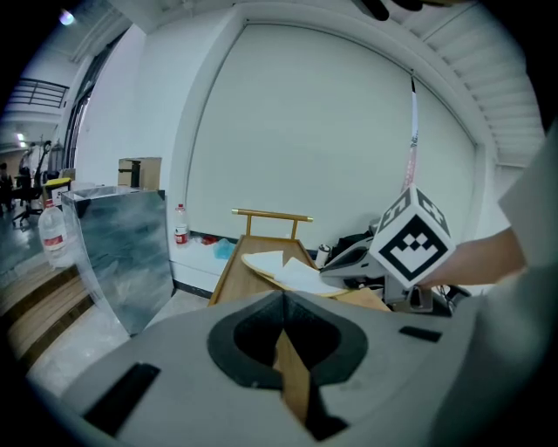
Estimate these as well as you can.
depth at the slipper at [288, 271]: 26.9 cm.
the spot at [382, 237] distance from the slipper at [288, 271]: 19.9 cm.
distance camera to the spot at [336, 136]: 77.6 cm.
